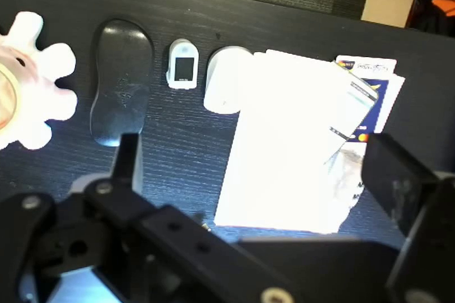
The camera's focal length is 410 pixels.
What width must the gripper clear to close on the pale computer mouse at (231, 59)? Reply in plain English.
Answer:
The true width of the pale computer mouse at (231, 59) is 52 millimeters.
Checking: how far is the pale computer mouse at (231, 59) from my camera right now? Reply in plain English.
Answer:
From the look of it, the pale computer mouse at (231, 59) is 536 millimeters from the camera.
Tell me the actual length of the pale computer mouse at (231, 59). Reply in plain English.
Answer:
Measured end to end, the pale computer mouse at (231, 59) is approximately 97 millimeters.
